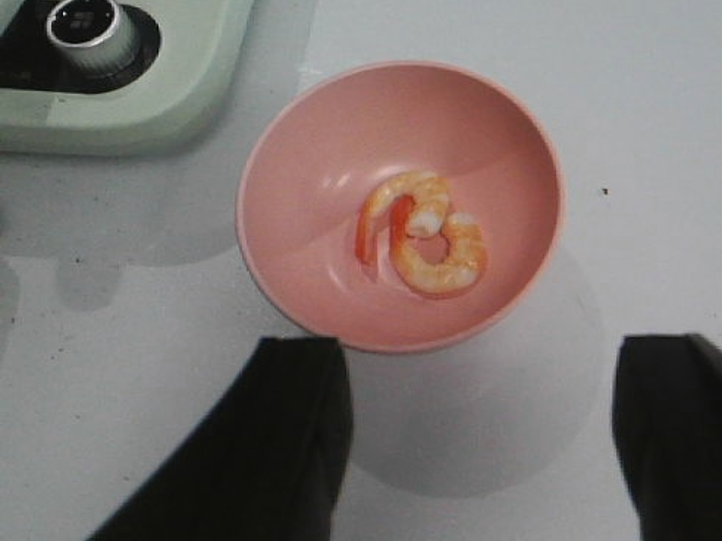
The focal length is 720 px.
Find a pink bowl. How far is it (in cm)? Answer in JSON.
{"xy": [379, 120], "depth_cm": 34.1}
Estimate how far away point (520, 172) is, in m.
0.33
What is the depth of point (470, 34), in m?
0.41
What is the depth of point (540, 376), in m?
0.32
